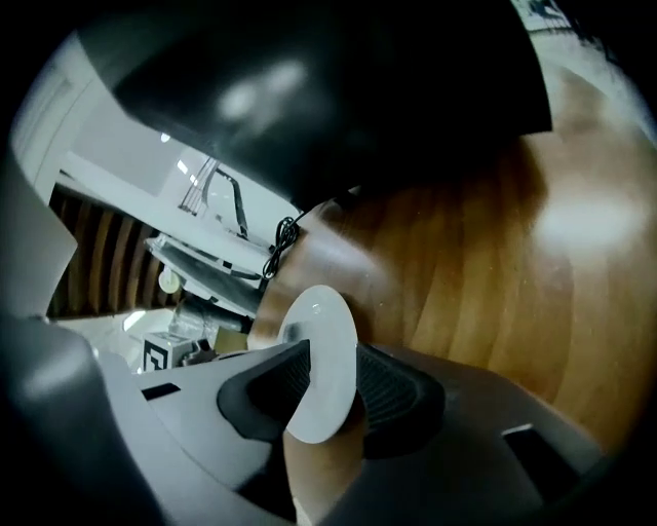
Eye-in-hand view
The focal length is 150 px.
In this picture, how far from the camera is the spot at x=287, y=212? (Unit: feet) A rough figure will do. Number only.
5
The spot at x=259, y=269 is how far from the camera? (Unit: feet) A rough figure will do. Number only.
4
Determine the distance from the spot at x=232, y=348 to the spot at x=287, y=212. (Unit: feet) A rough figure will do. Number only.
7
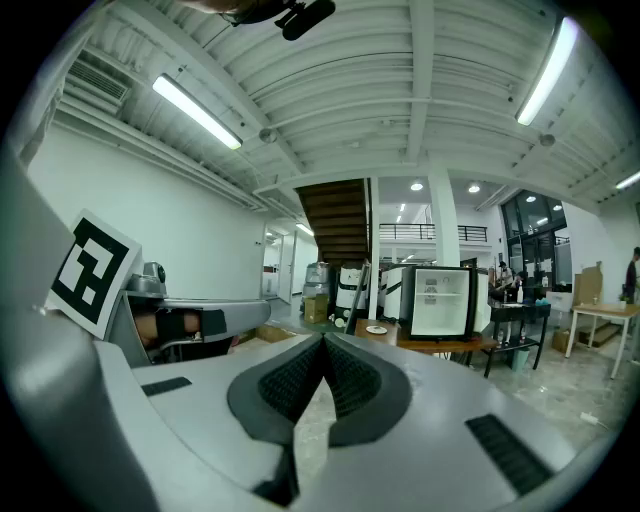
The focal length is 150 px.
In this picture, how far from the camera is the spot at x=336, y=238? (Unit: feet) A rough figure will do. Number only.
17
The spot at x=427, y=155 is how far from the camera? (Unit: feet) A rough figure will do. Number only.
8
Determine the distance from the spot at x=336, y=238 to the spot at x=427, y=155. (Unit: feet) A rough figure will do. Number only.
12
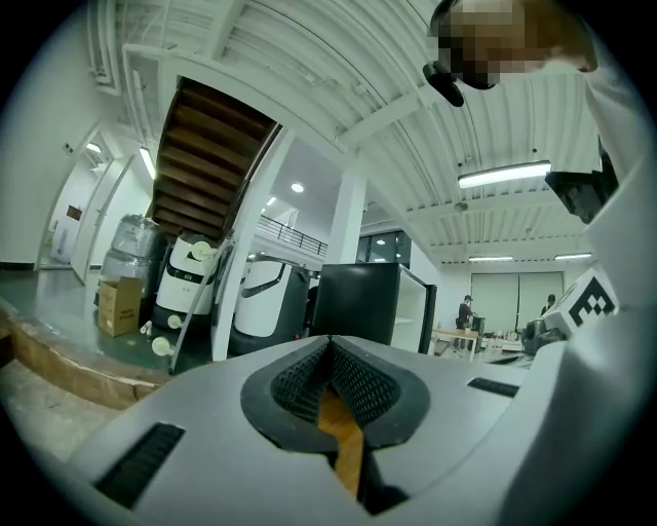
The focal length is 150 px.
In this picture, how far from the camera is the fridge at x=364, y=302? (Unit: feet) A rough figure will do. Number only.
2
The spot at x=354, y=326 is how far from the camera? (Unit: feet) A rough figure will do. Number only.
2
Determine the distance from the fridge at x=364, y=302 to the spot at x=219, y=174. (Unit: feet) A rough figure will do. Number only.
11
